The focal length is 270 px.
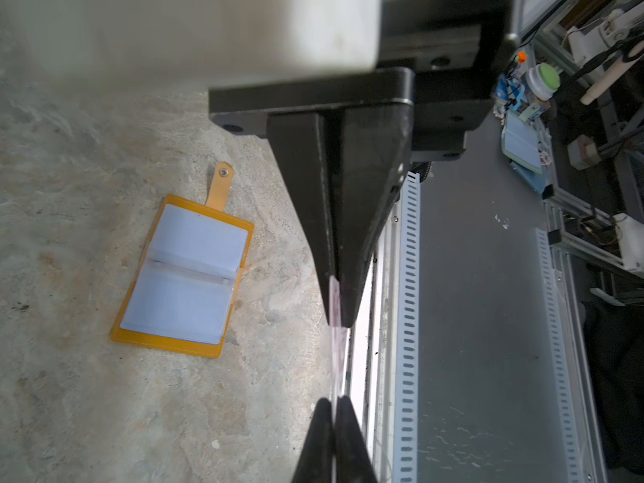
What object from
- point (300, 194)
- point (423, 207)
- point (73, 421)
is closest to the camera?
point (300, 194)

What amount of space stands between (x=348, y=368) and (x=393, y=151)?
328 mm

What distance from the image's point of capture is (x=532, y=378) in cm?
47.6

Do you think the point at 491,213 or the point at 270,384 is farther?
the point at 491,213

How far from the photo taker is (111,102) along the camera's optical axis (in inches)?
13.56

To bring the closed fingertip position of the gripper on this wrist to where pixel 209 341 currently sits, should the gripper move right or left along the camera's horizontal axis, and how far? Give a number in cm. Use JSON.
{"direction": "left", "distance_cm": 12.7}

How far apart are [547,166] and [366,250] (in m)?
0.853

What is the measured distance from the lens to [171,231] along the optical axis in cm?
31.6

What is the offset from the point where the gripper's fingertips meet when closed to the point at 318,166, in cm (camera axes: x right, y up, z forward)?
(-0.4, 8.0, 0.3)

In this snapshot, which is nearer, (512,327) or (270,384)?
(270,384)

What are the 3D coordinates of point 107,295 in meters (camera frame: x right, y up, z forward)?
(-0.220, -0.052, 0.283)

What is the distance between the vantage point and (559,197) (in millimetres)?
661

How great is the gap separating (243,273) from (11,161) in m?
0.249

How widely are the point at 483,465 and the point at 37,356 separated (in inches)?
22.43

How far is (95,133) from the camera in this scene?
326mm

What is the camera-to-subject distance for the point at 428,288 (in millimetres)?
442

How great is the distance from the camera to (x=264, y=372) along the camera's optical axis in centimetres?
31.7

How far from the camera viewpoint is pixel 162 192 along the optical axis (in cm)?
33.4

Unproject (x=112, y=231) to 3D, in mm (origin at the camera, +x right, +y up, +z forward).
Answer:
(-226, 10, 303)

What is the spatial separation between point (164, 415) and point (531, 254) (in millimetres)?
714

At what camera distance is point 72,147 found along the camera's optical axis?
1.028ft

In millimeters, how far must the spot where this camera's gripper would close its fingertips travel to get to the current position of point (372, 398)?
305

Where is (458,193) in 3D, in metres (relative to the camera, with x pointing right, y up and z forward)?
(0.276, 0.088, 0.539)

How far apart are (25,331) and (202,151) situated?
24.7 cm

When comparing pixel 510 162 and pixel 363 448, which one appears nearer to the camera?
pixel 363 448

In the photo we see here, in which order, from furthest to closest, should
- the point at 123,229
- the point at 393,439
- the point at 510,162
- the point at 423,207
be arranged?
1. the point at 510,162
2. the point at 423,207
3. the point at 393,439
4. the point at 123,229

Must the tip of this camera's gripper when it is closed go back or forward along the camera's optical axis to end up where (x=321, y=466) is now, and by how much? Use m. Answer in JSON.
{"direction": "back", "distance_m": 0.030}
